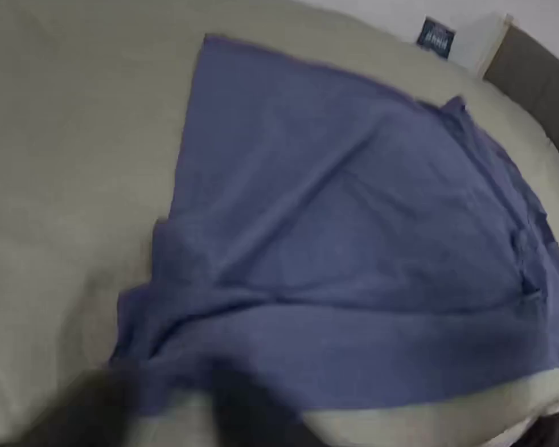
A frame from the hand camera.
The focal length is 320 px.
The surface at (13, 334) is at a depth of 13.0 centimetres.
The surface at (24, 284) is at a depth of 14.8 centimetres.
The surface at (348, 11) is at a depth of 102.3 centimetres.
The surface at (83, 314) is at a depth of 15.6 centimetres.
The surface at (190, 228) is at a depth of 21.5 centimetres.
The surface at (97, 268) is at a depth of 17.5 centimetres.
